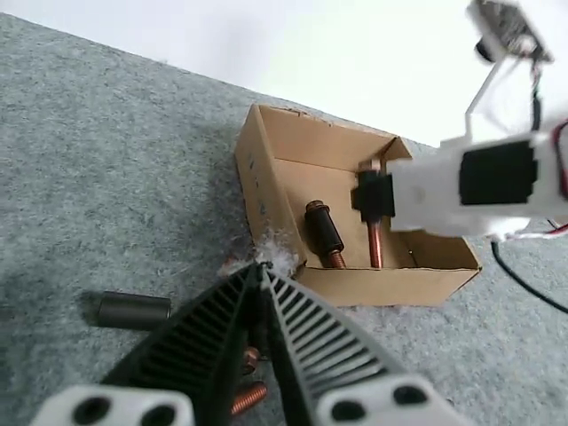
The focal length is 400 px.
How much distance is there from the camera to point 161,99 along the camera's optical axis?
14.03 inches

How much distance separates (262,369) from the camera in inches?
8.99

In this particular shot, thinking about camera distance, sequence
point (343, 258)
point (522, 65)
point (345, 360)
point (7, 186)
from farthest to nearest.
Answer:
point (343, 258), point (7, 186), point (522, 65), point (345, 360)

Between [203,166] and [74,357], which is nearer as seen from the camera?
[74,357]

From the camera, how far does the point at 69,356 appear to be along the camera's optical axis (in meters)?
0.193

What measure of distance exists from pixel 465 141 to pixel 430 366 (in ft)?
0.534

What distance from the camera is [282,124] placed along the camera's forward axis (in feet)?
1.106

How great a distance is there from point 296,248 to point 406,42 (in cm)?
29.8

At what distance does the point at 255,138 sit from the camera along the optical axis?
1.001 feet

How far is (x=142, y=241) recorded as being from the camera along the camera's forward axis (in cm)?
25.2

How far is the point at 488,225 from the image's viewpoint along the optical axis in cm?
18.7

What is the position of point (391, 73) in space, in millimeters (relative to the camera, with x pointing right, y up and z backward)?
(119, 154, -444)

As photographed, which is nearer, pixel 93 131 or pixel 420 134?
pixel 93 131

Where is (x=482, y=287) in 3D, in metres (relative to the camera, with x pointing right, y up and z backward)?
(0.180, -0.067, -0.365)

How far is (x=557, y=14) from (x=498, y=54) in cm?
32.6

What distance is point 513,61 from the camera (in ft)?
0.615

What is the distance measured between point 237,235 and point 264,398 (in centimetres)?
11.1

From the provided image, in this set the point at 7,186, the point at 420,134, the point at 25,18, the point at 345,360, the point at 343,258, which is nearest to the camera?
the point at 345,360

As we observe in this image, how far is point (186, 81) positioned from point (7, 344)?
284mm

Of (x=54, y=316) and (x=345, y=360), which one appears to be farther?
(x=54, y=316)

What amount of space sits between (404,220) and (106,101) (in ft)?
0.831

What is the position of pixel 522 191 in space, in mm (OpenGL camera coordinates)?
(96, 9, -162)

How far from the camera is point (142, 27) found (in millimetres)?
371
